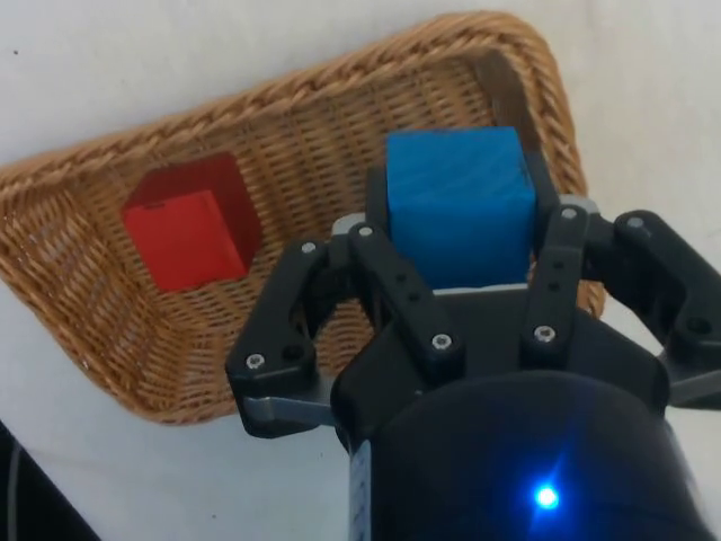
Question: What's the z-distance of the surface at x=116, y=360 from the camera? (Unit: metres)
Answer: Roughly 0.417 metres.

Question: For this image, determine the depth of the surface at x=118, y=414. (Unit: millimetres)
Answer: Approximately 525 millimetres.

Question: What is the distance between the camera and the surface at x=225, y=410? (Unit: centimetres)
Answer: Its depth is about 42.4 centimetres.

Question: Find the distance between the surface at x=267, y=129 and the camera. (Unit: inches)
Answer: It's about 14.3 inches away.

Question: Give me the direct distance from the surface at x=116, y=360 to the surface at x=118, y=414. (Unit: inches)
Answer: Best guess: 5.0 inches.

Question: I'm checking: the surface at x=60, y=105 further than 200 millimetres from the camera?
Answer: Yes

